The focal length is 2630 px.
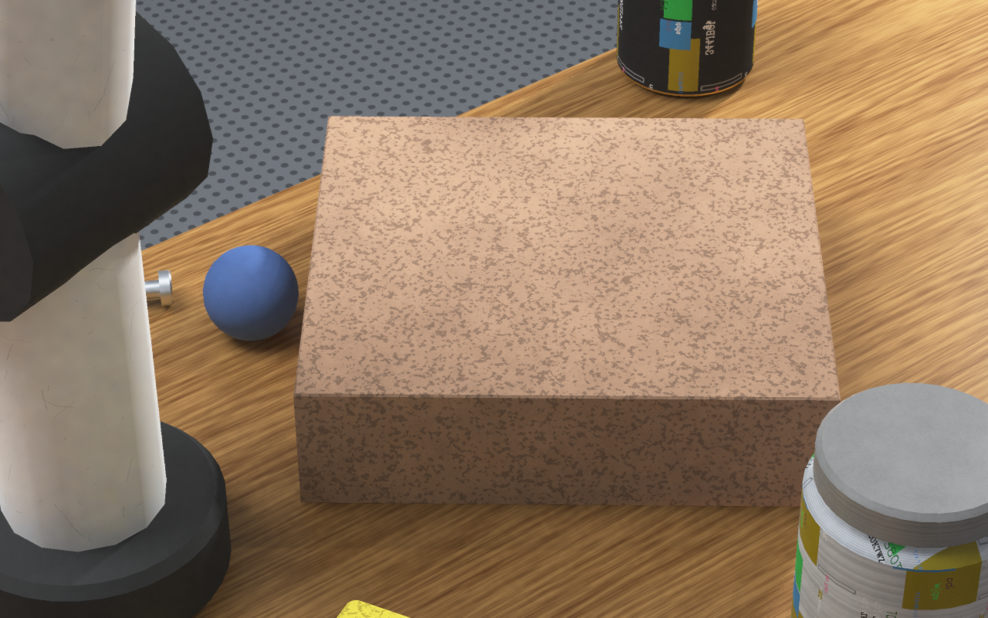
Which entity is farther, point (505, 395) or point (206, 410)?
point (206, 410)

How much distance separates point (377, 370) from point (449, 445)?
40 mm

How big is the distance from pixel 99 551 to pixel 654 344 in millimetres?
225

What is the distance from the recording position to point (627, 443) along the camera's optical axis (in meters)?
1.00

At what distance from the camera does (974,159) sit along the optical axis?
3.956ft

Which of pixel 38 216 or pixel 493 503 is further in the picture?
pixel 493 503

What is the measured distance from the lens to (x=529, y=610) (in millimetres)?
976

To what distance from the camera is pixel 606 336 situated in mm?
1016

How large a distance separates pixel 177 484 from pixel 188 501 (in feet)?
0.04

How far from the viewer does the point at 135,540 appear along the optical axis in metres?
0.96

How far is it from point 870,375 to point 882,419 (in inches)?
8.21

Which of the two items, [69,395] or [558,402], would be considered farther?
[558,402]

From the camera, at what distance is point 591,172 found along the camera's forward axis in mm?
1103

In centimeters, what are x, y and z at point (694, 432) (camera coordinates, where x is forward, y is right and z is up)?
(99.7, 7.6, -4.7)

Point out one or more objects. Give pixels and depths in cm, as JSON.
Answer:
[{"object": "ball", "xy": [250, 293], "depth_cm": 107.7}]

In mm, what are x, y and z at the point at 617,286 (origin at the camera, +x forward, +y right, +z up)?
(1041, 49, 9)

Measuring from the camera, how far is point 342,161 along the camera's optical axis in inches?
43.75

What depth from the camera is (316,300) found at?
1.03m
